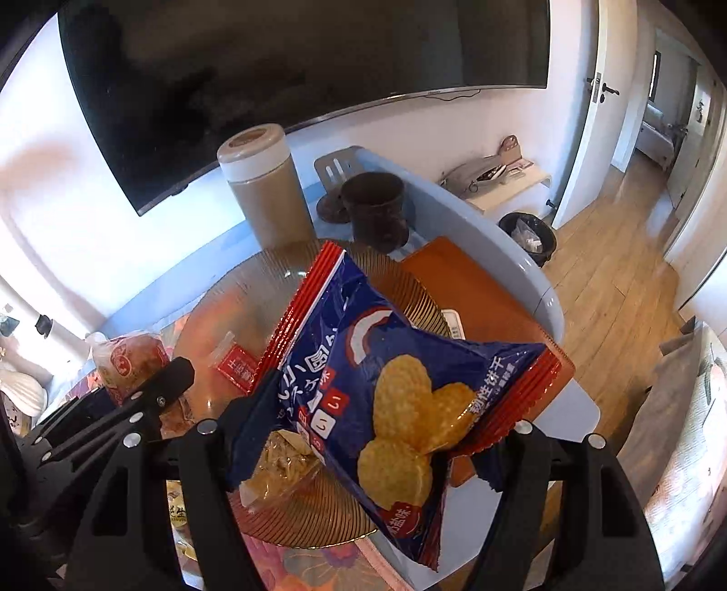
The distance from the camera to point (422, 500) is 0.064 m.
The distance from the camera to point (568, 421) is 0.221 m.
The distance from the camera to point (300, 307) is 0.121 m.
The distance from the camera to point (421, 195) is 0.342 m.
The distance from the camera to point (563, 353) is 0.237 m.
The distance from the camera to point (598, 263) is 1.220 m.
